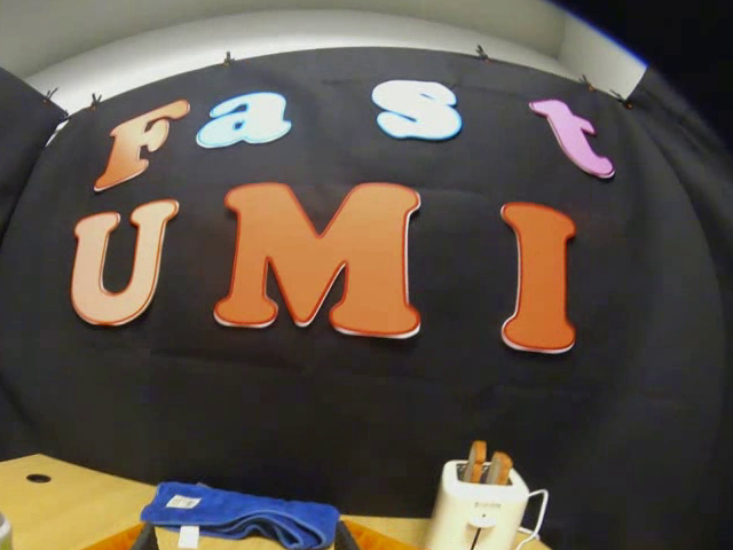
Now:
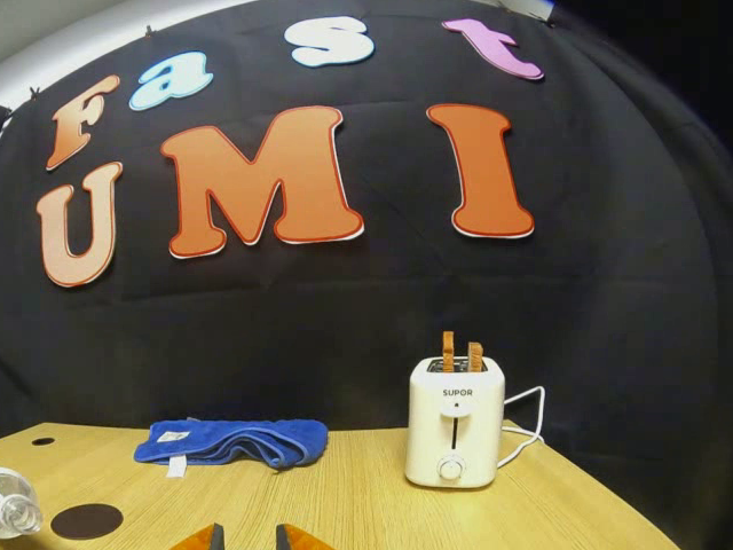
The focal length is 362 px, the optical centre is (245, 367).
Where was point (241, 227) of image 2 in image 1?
[295, 304]
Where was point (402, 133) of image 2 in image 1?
[474, 229]
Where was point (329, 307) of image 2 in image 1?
[367, 398]
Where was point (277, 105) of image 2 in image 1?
[354, 175]
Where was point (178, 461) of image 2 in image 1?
[190, 531]
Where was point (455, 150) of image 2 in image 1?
[519, 255]
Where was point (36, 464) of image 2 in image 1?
[30, 505]
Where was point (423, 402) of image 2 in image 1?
[451, 509]
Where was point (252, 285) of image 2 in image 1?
[293, 367]
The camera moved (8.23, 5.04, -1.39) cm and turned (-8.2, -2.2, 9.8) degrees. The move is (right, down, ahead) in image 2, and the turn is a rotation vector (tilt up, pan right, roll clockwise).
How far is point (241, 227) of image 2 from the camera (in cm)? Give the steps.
Same point in image 1: (295, 304)
Lens distortion: too large to triangulate
Estimated depth ≈ 57.0 cm
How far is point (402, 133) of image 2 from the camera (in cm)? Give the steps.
Same point in image 1: (474, 229)
Lens distortion: too large to triangulate
Estimated depth ≈ 41.6 cm
